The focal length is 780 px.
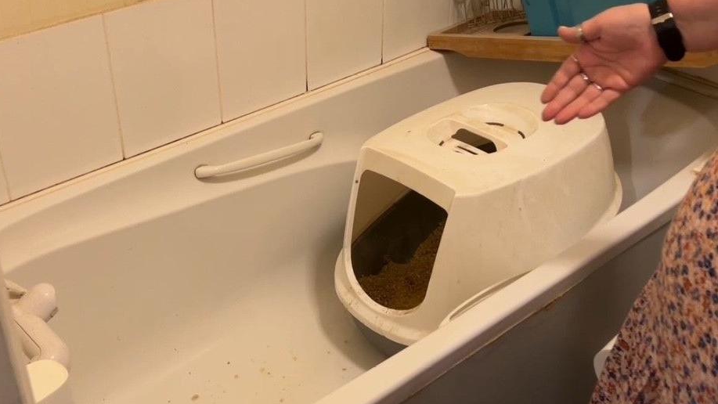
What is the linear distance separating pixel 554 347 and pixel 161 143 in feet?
2.50

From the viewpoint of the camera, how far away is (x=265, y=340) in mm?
1550

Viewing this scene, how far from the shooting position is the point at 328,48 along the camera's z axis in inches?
62.0

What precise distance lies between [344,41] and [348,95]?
4.3 inches

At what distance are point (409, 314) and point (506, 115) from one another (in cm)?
42

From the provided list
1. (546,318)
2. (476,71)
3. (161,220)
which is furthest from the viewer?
(476,71)

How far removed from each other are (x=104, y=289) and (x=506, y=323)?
70cm

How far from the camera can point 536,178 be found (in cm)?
127

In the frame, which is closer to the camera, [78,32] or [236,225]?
[78,32]

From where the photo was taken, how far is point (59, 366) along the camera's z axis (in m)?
0.48

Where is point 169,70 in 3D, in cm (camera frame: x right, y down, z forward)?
(-33, -23, 135)

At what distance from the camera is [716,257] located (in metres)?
0.76

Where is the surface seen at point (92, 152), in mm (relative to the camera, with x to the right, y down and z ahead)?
(-450, -84, 1316)

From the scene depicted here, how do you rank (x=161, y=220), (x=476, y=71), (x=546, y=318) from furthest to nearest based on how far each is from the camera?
(x=476, y=71)
(x=161, y=220)
(x=546, y=318)

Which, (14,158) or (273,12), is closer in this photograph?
(14,158)

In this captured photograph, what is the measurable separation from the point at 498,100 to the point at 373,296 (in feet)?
1.45

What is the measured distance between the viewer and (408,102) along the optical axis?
5.67 feet

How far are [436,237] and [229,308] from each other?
43 cm

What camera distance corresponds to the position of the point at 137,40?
1293 millimetres

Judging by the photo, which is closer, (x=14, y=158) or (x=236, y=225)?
(x=14, y=158)

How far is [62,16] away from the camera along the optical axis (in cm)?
120

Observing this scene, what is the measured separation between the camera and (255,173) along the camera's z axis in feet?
4.96

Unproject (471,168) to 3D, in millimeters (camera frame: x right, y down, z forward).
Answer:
(184, -54, 1276)
